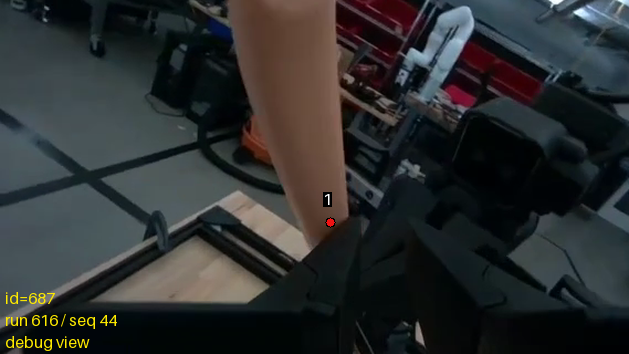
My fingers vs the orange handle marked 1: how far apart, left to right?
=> 1.7cm left
